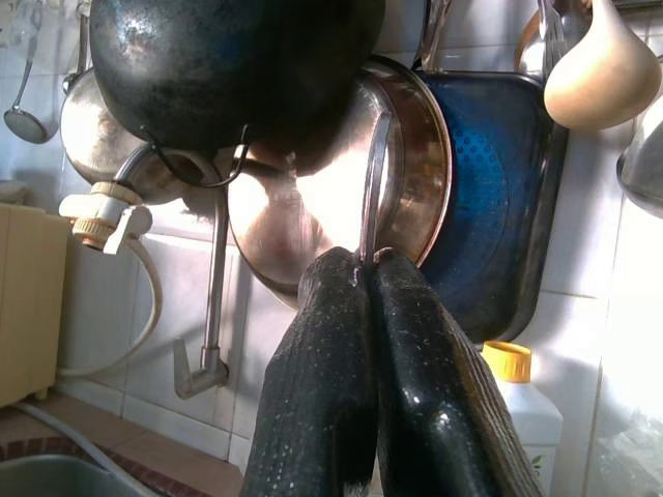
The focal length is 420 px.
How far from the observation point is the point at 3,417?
0.554 m

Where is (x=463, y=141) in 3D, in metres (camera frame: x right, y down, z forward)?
(0.115, -0.088, 0.366)

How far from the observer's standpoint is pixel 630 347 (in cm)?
36.2

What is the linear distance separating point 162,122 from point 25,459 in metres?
0.446

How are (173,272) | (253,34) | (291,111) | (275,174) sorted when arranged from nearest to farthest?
(253,34), (291,111), (275,174), (173,272)

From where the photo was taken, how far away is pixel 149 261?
44.3 cm

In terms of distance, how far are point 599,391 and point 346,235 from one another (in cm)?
26.5

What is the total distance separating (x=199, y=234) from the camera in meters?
0.553

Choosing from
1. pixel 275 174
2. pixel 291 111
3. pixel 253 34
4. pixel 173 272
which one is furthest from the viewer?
pixel 173 272

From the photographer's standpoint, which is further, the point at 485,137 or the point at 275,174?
the point at 275,174

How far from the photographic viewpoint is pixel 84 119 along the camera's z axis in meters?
0.469

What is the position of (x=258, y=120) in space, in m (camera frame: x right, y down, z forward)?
(-0.064, -0.105, 0.362)

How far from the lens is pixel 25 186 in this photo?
2.269 ft

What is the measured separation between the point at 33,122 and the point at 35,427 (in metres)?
0.466

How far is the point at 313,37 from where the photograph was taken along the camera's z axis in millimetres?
348

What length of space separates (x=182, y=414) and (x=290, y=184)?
1.174 ft

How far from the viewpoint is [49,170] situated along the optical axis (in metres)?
0.682

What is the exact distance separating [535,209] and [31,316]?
0.642 meters

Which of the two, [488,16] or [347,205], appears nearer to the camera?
[347,205]

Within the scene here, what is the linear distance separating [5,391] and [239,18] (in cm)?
56.4

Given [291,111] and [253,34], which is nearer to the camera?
[253,34]

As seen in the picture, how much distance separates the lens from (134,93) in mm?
366

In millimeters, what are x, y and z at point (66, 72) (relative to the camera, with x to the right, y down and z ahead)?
(-425, -271, 668)
